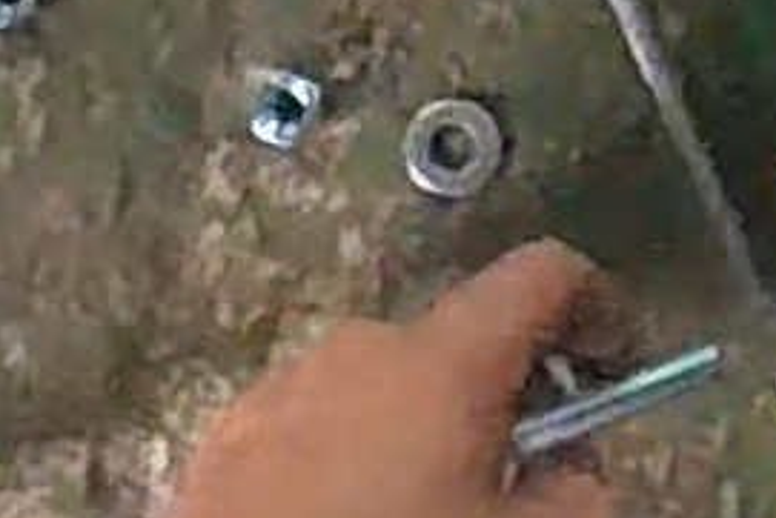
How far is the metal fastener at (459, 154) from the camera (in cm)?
51.6
